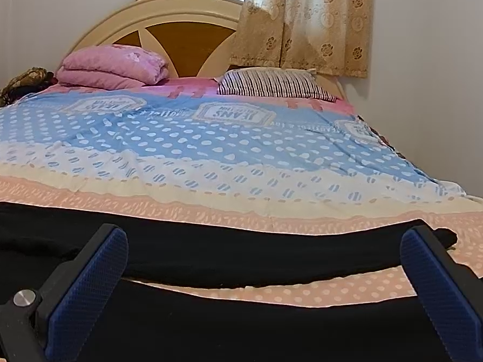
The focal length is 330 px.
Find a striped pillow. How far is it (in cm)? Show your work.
Location: (251, 80)
Edge pixels: (219, 79), (320, 85)
Size in the image = √((320 - 219)² + (85 - 79)²) = 101 px
Real size ≈ 56.2 cm
Depth = focal length × real size / size in the image = 330 × 56.2 / 101 = 183.6 cm
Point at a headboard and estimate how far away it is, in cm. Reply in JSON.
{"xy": [188, 28], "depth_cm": 192.5}
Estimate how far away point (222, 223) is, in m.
0.55
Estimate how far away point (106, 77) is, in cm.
155.9
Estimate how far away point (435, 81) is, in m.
1.95
